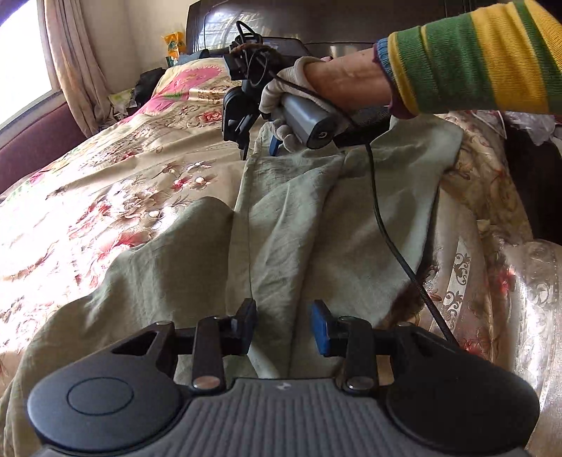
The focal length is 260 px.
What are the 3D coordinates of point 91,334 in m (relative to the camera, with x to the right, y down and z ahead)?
(-0.144, 0.067, 0.150)

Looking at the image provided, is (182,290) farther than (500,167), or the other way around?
(500,167)

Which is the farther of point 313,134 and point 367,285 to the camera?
point 313,134

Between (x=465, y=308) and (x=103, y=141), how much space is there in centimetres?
103.3

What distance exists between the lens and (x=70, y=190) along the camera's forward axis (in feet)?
1.47

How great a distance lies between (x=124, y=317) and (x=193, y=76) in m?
1.00

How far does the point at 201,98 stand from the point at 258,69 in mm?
650

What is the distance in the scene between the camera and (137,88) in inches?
48.16

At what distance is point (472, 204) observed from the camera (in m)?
0.25

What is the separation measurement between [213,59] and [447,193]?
3.562ft

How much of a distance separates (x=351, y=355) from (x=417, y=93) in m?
0.22

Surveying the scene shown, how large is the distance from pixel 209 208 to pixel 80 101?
7.080ft

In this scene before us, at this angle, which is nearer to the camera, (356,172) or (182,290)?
(182,290)

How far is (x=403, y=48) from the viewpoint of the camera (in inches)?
6.18

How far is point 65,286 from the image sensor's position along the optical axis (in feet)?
0.74

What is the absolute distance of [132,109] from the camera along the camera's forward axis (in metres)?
1.42

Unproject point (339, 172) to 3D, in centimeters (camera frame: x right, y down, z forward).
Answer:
(6.4, -8.1, 28.4)

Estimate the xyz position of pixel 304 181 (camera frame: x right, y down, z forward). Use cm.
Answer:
(2.2, -6.3, 25.9)

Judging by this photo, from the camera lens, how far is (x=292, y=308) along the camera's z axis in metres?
0.16

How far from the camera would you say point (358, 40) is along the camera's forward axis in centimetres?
70.7

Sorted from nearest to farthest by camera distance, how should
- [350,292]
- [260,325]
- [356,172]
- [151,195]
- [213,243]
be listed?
[260,325], [350,292], [213,243], [356,172], [151,195]

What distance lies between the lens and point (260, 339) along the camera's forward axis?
147 mm

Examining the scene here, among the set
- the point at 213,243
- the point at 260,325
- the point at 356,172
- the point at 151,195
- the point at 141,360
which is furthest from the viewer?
the point at 151,195
